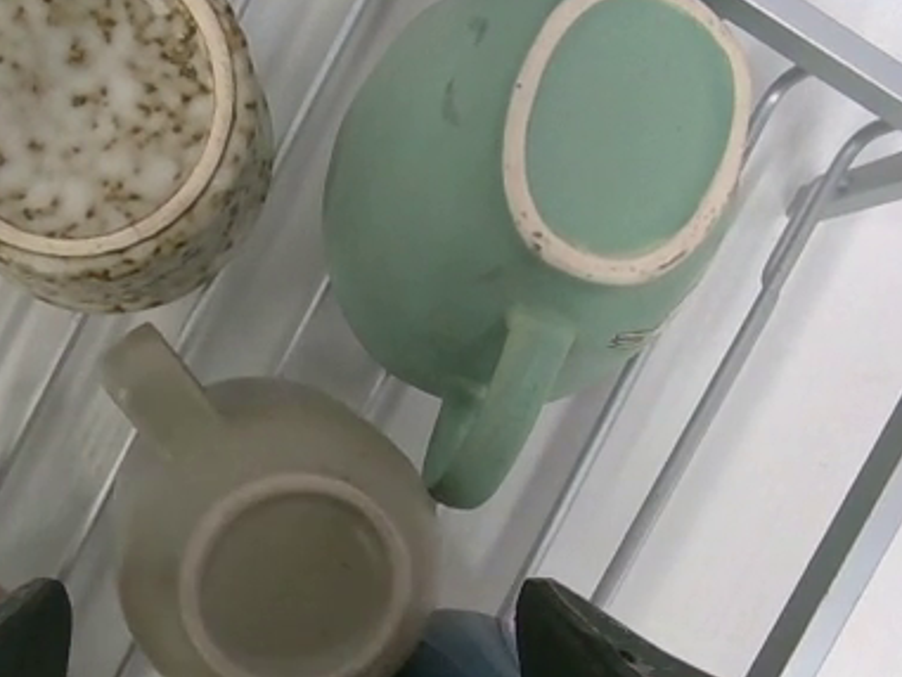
Query: Between saying the speckled beige cup located at column 86, row 131 is on the photo's right and saying it is on the photo's left, which is the mistake, the second or the first? Answer in JSON.
Result: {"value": "the first"}
Query: Which way, left or right, is the wrong direction to pan the camera to centre the speckled beige cup located at column 86, row 131? Answer in JSON.
Result: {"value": "right"}
